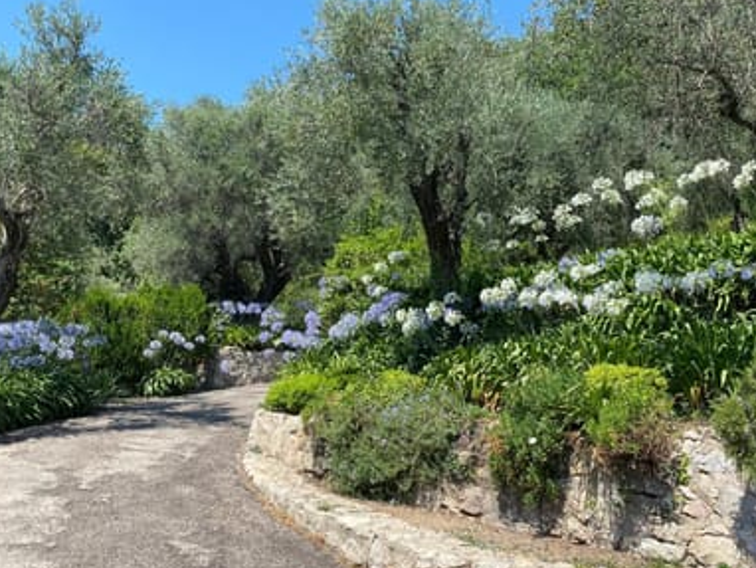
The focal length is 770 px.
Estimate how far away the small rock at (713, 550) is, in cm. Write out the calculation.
Endpoints: (688, 552), (738, 550)
Physical size ≈ 34.0 cm
Size in pixels = √((738 − 688)² + (552 − 550)²) = 50 px
Distance from the camera = focal length × physical size / size in pixels = 770 × 34.0 / 50 = 523.6 cm
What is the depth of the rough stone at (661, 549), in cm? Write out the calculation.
Endpoints: (637, 544), (684, 556)
Physical size ≈ 34.5 cm
Size in pixels = √((684 − 637)² + (556 − 544)²) = 49 px
Distance from the camera = focal length × physical size / size in pixels = 770 × 34.5 / 49 = 542.1 cm
